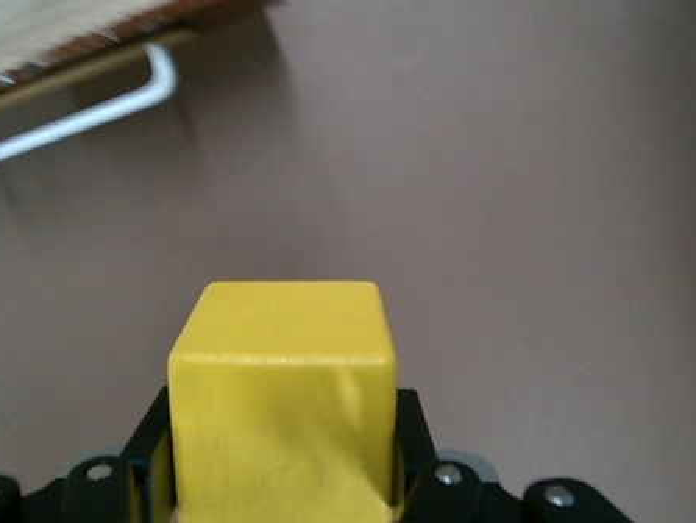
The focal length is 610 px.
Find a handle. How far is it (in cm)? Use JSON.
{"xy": [161, 86], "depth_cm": 36.5}
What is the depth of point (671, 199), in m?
0.501
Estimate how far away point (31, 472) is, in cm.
53.5
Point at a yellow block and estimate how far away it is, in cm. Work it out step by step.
Location: (283, 367)
Opposite edges: (172, 417), (394, 417)
Apparent size = 394 - 172 = 222 px
Physical size ≈ 4.8 cm
Distance from the camera = focal length × physical size / apparent size = 610 × 4.8 / 222 = 13.2 cm
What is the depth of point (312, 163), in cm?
50.9
